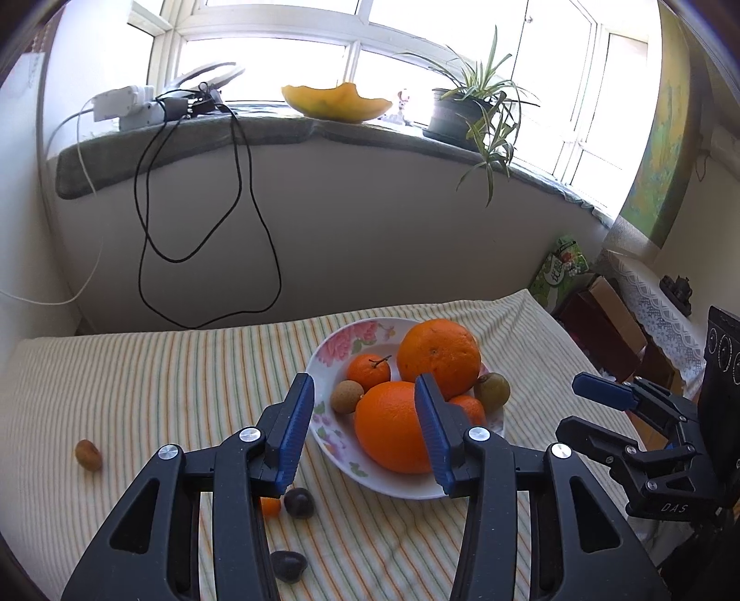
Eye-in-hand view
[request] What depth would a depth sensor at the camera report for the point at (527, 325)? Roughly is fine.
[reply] 373 millimeters
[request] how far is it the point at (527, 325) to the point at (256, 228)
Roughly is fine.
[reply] 433 millimeters
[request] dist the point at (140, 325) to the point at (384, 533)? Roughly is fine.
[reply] 514 millimeters
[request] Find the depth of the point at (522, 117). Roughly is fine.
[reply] 1152 millimeters
